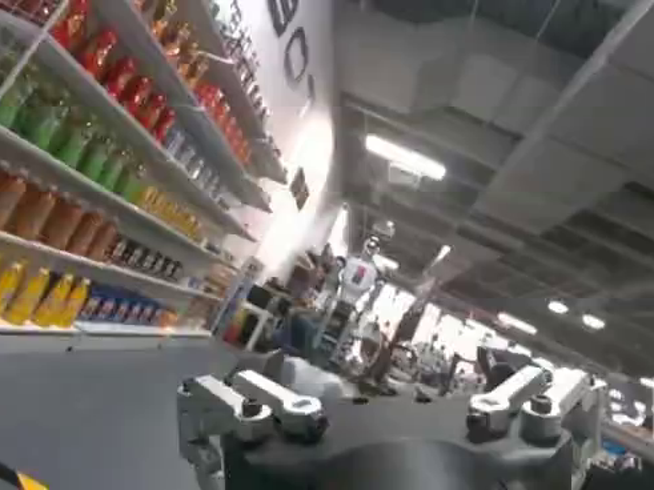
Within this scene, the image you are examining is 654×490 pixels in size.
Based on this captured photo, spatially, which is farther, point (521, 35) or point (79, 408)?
point (521, 35)

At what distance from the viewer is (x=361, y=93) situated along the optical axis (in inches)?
203.85

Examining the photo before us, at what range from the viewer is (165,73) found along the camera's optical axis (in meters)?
1.927

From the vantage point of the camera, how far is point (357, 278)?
3.729 m

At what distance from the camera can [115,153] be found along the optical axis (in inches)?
72.62

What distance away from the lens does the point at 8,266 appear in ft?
5.108

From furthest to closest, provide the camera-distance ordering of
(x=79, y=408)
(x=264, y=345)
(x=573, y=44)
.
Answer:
1. (x=264, y=345)
2. (x=573, y=44)
3. (x=79, y=408)

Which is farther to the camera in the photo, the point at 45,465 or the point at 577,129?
the point at 577,129

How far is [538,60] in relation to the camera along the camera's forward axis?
11.650 ft

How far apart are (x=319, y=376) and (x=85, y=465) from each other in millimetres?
2571

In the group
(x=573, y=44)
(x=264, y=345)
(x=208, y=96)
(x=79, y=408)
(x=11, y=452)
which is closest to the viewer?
(x=11, y=452)

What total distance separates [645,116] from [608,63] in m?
0.562

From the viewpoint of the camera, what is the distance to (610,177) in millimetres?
3786

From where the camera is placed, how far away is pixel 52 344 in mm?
1893

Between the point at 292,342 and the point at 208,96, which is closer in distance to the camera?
the point at 208,96

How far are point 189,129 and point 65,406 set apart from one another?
1564 mm

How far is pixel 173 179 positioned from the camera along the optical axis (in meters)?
2.447

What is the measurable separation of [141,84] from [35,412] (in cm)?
123.1

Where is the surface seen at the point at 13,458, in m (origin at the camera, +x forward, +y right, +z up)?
(1.066, -0.734, -0.503)

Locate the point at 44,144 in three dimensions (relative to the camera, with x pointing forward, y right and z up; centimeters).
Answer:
(148.2, -91.4, 32.6)

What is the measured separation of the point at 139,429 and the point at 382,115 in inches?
180.17

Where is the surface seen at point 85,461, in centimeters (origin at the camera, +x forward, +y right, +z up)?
(120.5, -64.7, -58.3)

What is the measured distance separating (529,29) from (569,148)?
3.545 ft
